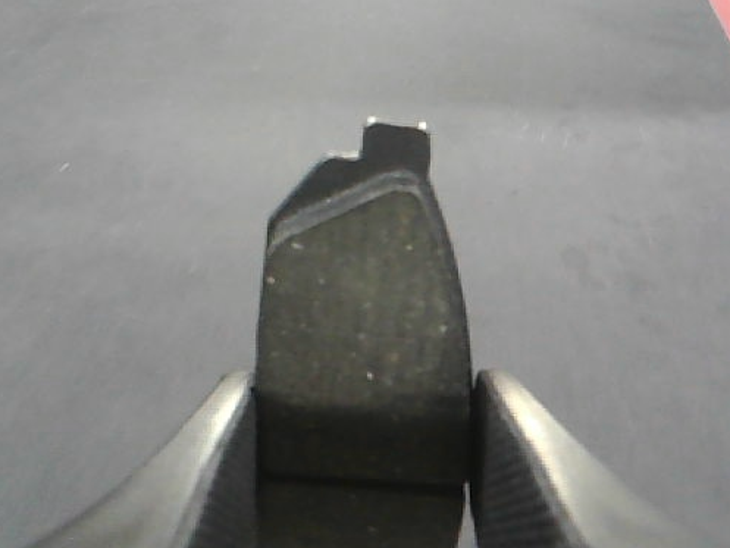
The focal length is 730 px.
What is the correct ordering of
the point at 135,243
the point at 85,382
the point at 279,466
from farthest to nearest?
the point at 135,243
the point at 85,382
the point at 279,466

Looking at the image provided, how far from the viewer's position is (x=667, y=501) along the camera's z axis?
0.387 m

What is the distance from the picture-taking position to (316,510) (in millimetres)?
120

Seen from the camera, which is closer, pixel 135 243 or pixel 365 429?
pixel 365 429

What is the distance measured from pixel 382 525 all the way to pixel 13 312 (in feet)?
1.498

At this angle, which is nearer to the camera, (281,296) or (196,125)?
(281,296)

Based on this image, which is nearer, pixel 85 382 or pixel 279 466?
pixel 279 466

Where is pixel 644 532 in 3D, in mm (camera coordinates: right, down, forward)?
(30, 28, 80)

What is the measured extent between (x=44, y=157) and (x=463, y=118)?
370 mm

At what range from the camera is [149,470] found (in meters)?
0.091

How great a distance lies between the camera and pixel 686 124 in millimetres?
647

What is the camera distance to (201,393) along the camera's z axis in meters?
0.440

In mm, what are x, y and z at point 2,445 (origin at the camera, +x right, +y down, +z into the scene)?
(-206, 97, 418)

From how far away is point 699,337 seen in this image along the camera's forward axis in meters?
0.468

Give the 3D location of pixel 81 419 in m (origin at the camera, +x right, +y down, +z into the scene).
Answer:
(-0.165, 0.085, 0.429)

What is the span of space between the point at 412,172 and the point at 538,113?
57.4cm

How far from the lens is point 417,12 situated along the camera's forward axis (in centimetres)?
82.6

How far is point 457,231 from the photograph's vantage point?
1.776ft

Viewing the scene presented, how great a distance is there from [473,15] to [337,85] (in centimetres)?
22.0

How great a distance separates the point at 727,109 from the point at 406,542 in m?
0.661

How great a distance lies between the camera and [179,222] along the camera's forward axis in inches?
21.90

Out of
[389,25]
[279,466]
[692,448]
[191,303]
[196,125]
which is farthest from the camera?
[389,25]
